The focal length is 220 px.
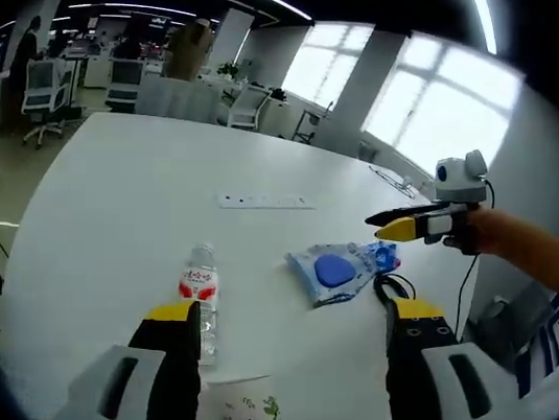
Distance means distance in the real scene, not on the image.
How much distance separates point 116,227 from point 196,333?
329 mm

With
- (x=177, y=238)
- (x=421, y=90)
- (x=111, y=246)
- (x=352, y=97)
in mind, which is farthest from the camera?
(x=352, y=97)

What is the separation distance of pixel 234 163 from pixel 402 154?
241.7 centimetres

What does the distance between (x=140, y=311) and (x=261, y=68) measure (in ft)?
19.248

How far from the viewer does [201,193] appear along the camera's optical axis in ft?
1.584

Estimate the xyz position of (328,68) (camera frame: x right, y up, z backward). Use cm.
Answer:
(83.0, 250.1, -322.8)

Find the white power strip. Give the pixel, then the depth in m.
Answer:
(265, 202), 0.561 m

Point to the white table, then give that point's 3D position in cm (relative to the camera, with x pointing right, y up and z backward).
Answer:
(110, 197), at (-34.1, 2.2, -34.3)

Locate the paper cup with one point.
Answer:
[249,417]

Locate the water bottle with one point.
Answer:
(201, 297)

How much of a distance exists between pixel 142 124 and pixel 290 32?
507.3cm

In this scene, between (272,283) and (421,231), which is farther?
(272,283)

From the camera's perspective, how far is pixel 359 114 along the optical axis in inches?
108.74

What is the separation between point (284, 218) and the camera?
0.533m

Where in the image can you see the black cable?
(389, 289)

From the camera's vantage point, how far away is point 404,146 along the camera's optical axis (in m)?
2.317

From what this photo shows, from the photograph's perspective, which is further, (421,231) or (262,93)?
(262,93)

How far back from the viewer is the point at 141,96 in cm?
76.8

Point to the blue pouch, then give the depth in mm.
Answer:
[335,272], 422 mm

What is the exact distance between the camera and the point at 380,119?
2.560 m

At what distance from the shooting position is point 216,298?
9.61 inches

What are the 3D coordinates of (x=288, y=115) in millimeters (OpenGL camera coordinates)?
(142, 1579, -3436)

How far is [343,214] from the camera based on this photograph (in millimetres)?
684
